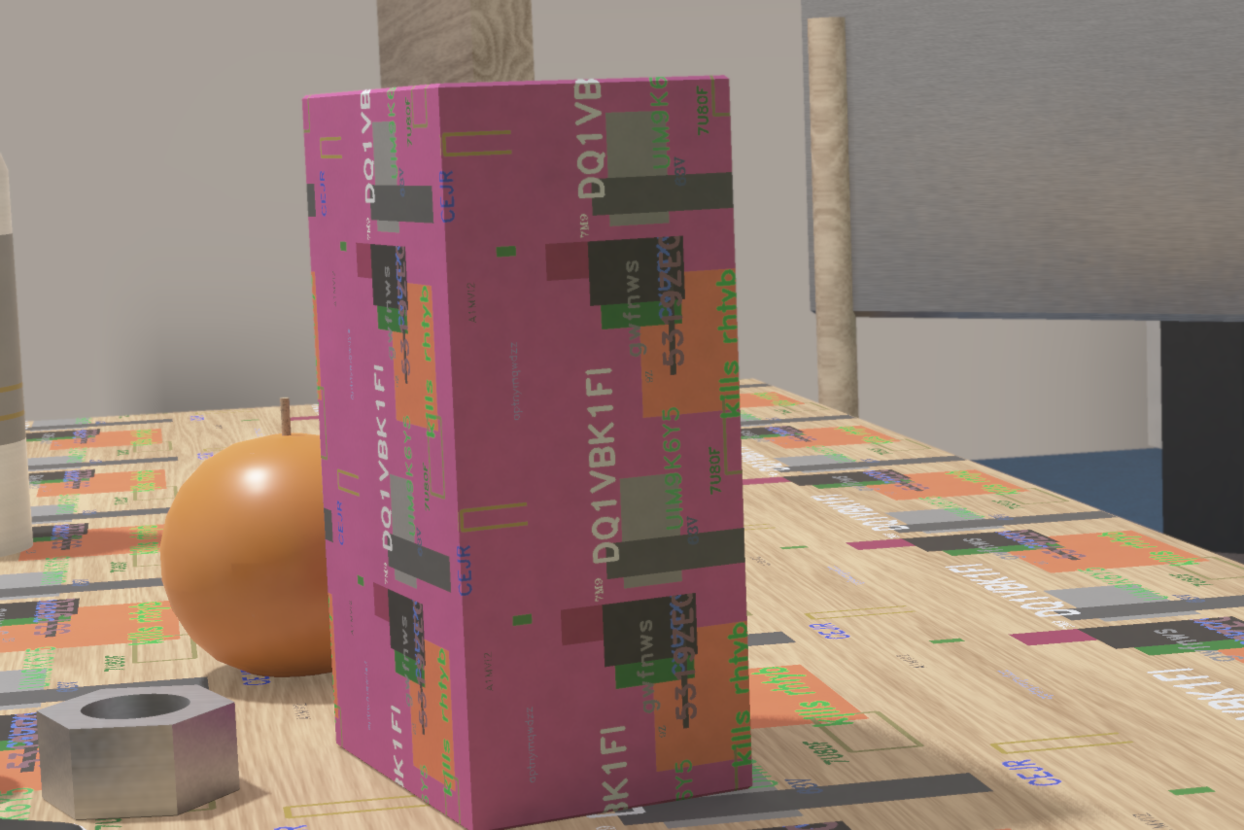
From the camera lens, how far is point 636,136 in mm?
514

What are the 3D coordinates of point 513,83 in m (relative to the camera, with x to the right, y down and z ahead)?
(-0.022, -0.068, 0.502)

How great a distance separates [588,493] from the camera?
1.695 ft

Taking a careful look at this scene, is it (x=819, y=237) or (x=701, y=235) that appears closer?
(x=701, y=235)

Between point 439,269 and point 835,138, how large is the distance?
4.004 ft

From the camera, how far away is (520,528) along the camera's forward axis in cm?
51.1

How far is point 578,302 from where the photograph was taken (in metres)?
0.512

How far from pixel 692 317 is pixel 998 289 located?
3.802 feet

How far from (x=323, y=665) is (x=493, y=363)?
0.176 m

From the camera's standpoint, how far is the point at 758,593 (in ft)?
2.505

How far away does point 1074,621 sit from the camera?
2.308 ft

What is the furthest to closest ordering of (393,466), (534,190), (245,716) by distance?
(245,716) → (393,466) → (534,190)

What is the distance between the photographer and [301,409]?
1.328 meters

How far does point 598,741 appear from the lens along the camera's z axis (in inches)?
20.58

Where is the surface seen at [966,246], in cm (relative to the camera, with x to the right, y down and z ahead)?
(23.3, -11.4, 166.5)

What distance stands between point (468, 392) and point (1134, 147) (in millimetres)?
1160

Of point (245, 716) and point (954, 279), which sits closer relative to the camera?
point (245, 716)
